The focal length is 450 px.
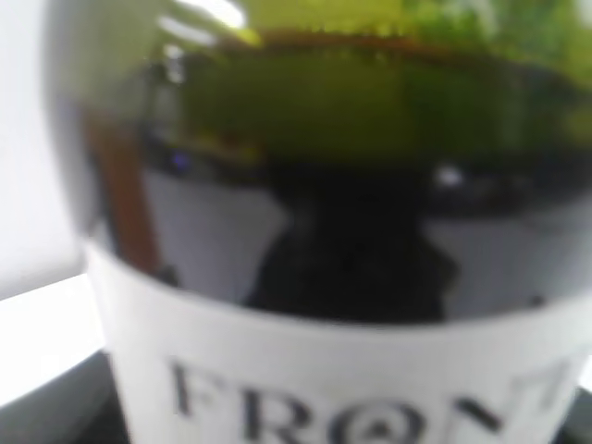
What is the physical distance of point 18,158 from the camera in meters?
0.208

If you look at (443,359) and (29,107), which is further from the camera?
(29,107)

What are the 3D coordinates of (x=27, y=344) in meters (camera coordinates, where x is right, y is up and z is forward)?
(-0.112, -0.056, 0.188)

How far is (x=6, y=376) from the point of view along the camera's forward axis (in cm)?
17.3

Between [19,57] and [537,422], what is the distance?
0.716ft

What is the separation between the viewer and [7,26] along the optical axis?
184 millimetres

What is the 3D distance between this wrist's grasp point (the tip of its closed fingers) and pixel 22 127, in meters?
0.165

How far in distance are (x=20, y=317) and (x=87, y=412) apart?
0.161 m

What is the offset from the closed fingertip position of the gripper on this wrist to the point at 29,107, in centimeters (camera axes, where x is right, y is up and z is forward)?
(-12.1, 7.7, 8.2)

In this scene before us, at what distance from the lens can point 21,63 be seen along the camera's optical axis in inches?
7.60

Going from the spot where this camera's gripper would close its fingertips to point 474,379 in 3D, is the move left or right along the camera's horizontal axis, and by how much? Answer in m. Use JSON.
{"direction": "right", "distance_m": 0.019}

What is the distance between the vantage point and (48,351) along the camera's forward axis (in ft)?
0.608

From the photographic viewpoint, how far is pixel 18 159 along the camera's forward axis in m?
0.208

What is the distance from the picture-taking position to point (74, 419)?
0.217 ft

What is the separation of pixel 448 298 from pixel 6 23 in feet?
0.672

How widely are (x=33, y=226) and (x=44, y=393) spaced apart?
175 millimetres

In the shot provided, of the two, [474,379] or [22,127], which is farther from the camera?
[22,127]

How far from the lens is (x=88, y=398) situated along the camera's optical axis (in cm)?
7.2

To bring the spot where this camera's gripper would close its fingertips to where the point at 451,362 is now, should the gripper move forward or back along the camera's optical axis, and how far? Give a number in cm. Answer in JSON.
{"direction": "back", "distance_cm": 6.5}

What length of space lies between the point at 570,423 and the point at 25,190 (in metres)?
0.228

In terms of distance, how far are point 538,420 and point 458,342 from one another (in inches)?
0.64

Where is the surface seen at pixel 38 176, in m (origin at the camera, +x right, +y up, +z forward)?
(-0.122, 0.015, 0.215)

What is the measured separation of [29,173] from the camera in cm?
21.2

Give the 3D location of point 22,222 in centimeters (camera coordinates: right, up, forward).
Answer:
(-13.2, -0.6, 21.9)
